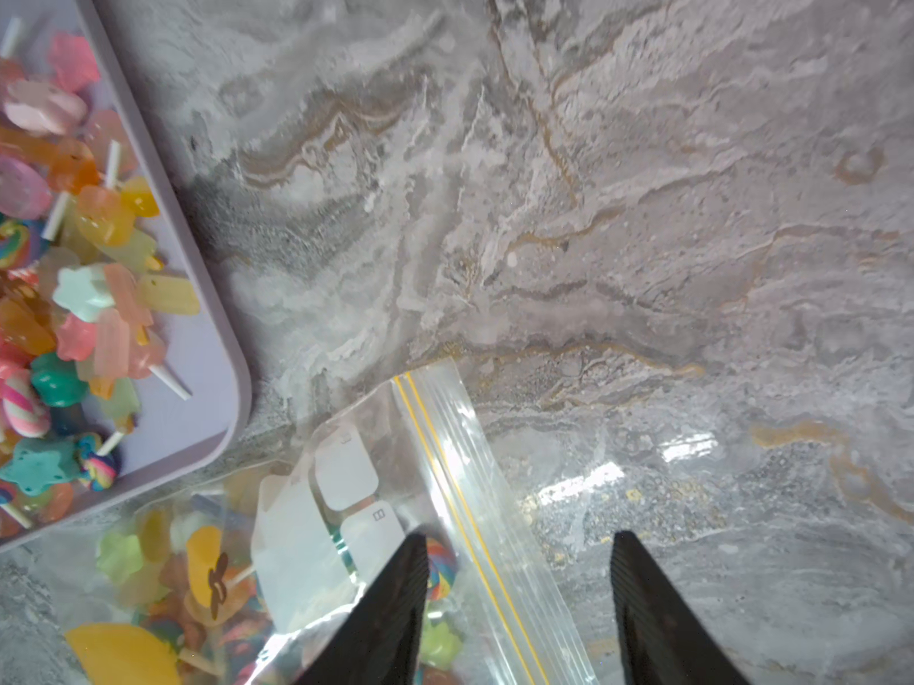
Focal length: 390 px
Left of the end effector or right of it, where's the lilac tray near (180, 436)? Hmm, left.
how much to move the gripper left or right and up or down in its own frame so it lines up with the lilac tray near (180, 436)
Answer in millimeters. Go 159 mm to the left and 33 mm down.
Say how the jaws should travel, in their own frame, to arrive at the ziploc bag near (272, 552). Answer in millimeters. Using the gripper's own axes, the move from the fingertips to the ziploc bag near (272, 552) is 90 mm to the left, 42 mm down and 30 mm forward.
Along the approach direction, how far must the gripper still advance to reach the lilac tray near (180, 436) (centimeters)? Approx. 7.9 cm.
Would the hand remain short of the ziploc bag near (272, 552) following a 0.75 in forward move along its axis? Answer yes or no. yes
